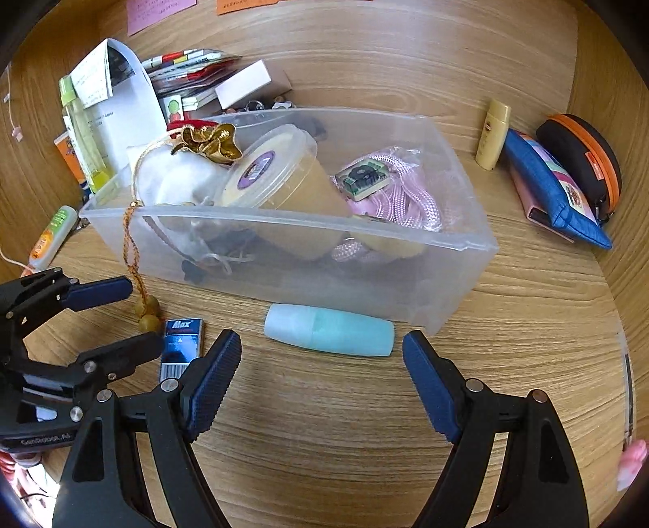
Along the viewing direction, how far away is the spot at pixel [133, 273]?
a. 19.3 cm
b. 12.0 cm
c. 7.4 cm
b. 12.0 cm
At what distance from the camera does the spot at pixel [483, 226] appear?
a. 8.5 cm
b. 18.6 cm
a. 8.5 cm
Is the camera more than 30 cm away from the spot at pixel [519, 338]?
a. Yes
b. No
b. No
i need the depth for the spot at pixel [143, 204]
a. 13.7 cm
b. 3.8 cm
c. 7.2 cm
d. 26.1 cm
a. 13.7 cm
